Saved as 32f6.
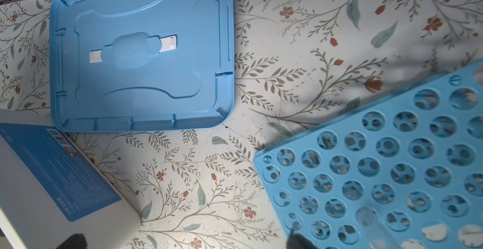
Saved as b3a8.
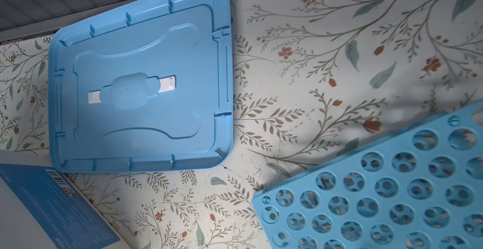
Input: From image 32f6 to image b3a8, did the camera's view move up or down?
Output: Up
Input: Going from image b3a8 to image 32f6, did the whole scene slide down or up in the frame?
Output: Up
